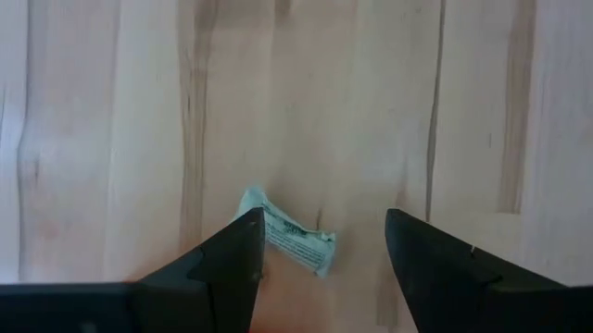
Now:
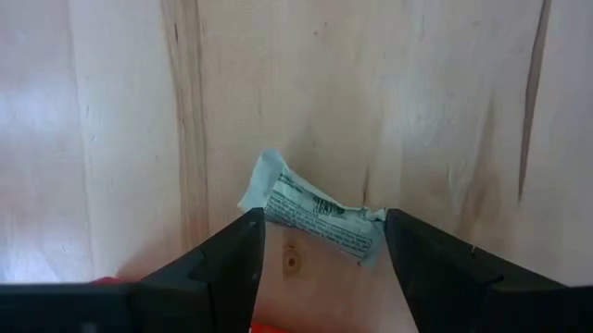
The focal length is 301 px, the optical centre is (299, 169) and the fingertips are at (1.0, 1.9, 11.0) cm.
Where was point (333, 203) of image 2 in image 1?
[298, 226]
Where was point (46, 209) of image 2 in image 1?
[73, 231]
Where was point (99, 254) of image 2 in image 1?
[110, 267]
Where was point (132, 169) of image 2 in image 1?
[145, 199]
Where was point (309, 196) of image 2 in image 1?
[281, 220]
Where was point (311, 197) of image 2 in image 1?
[282, 221]
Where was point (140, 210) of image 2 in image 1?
[147, 231]
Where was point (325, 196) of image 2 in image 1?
[292, 221]
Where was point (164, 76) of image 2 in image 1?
[177, 132]
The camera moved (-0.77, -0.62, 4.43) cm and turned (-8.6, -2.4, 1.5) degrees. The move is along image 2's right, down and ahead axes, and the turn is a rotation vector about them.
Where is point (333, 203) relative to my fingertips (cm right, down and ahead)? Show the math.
Same point in image 1: (298, 226)
Lens distortion: small
Corrected for the turn = (298, 226) rotated by (8.6, 2.4, -1.5) degrees = (311, 180)
Shift in y = 180 - 203 = -23 px
Pixels from centre = 180 - 169 = 11 px
Depth = (focal length · move down - pixels from centre · move ahead) / shift = (301 · (-0.62) - 11 · 4.43) / (-23) = (-186.62 - 48.73) / (-23) = -235.35 / (-23) = 10.2 cm
Right of the camera = (x - centre x) · depth / focal length = (333 - 299) · 10.2 / 301 = 1.2 cm
Down from the camera = (y - centre y) · depth / focal length = (203 - 169) · 10.2 / 301 = 1.2 cm
From the fingertips = (right, down, depth) - fingertips = (1.2, 1.2, 10.2) - (1.0, 1.9, 11.0) = (0.2, -0.7, -0.8) cm
Would closing now pinch that exact spot? yes
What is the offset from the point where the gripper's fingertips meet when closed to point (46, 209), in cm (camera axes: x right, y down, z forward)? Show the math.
Same point in image 1: (73, 231)
Lens distortion: small
Corrected for the turn = (73, 231) rotated by (8.6, 2.4, -1.5) degrees = (97, 189)
Shift in x = 97 - 46 = 51 px
Pixels from centre = 97 - 299 = -202 px
Depth = (focal length · move right - pixels from centre · move ahead) / shift = (301 · (-0.77) - (-202) · 4.43) / 51 = (-231.77 - (-894.86)) / 51 = 663.09 / 51 = 13.0 cm
Right of the camera ≈ -11.1 cm
Down from the camera ≈ 1.8 cm
From the fingertips = (right, down, depth) - fingertips = (-11.1, 1.8, 13.0) - (1.0, 1.9, 11.0) = (-12.1, -0.1, 2.0) cm
Would closing now pinch that exact spot? no
